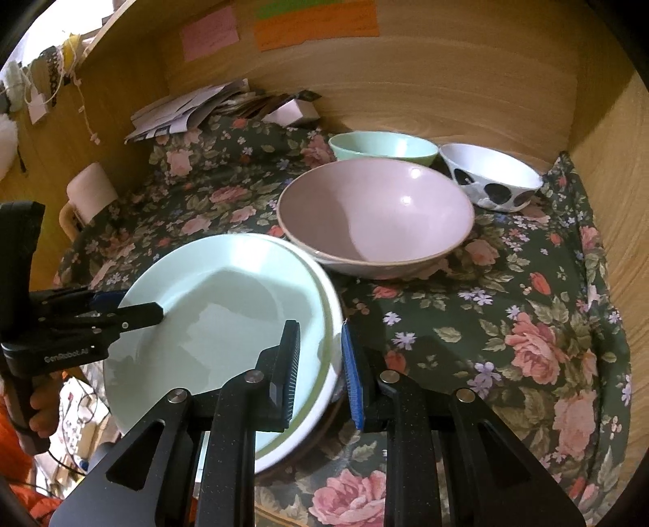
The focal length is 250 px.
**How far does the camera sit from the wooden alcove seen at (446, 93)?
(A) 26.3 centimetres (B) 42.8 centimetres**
A

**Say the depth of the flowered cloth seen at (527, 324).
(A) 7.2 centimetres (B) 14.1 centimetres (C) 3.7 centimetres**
B

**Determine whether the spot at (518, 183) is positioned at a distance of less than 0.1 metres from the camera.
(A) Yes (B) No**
B

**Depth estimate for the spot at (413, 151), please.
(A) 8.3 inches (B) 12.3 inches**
B

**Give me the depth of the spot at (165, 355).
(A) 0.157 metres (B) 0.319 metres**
A

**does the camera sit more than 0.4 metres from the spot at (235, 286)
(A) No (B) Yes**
A

